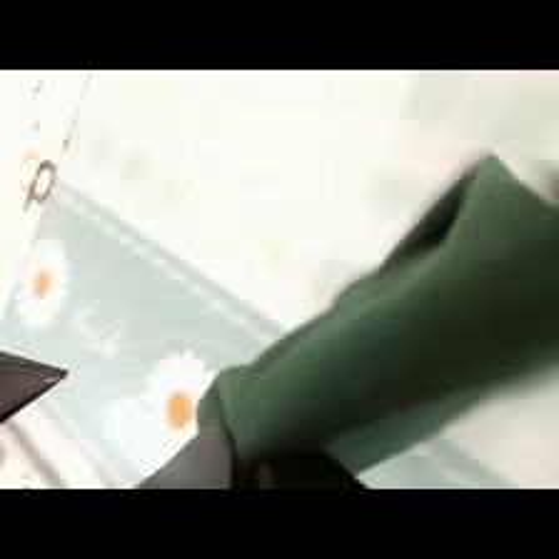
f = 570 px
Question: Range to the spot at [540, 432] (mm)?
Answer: 377 mm

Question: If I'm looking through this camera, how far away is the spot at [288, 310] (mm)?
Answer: 510 mm

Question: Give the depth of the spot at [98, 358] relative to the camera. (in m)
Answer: 0.677 m

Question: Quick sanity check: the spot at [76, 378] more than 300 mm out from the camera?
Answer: yes

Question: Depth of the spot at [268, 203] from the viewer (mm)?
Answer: 534 mm

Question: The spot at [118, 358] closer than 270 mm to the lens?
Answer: no

